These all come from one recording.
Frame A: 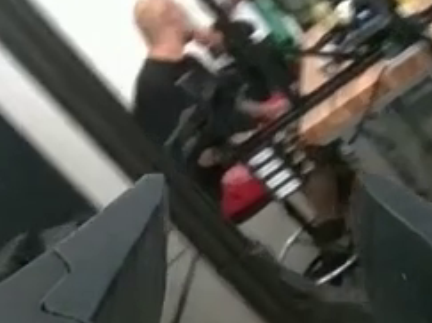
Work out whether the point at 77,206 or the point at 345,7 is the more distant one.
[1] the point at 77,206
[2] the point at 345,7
[1]
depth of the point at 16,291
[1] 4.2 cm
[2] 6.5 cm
[2]
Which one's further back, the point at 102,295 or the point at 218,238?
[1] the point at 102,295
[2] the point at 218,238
[2]
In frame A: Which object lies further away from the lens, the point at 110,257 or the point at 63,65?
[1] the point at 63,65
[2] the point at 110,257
[1]
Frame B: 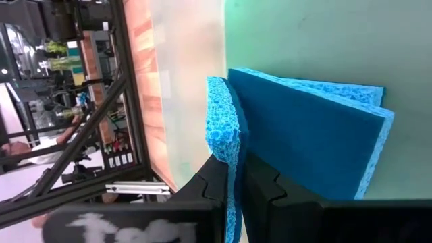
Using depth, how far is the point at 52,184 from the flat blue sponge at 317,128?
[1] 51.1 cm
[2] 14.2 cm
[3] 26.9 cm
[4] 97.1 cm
[1]
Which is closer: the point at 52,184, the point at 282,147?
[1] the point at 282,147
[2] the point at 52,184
[1]
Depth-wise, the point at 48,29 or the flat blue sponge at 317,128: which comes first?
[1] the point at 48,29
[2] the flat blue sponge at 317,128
[2]
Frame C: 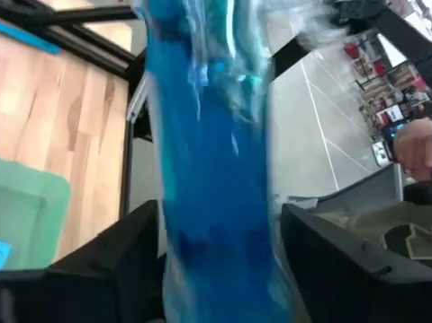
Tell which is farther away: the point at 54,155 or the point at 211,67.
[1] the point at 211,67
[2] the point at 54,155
[2]
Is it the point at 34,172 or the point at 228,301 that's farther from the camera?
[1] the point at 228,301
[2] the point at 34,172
[2]
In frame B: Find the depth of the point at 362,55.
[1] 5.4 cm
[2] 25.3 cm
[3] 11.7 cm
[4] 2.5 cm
[3]
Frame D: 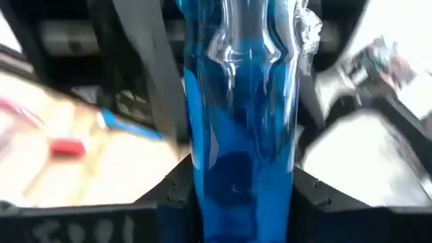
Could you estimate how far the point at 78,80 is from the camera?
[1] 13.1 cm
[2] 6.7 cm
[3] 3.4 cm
[1]
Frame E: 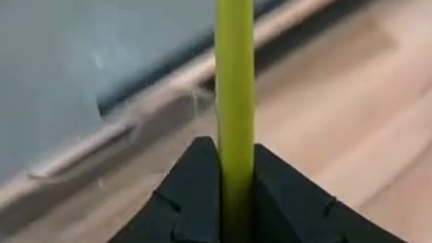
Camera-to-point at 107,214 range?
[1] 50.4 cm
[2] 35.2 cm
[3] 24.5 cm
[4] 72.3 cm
[2]
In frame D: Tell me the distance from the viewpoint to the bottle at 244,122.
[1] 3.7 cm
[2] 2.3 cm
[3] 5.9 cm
[3]
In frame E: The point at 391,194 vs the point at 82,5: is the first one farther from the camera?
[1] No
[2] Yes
[1]
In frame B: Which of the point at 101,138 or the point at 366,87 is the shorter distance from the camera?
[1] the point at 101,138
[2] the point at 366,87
[2]
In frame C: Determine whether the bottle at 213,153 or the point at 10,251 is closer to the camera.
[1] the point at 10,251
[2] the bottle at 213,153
[2]
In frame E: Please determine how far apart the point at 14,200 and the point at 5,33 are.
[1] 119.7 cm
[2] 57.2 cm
[1]
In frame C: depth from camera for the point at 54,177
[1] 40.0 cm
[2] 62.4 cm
[1]
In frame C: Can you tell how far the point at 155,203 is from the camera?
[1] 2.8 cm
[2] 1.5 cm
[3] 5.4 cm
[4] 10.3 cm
[4]
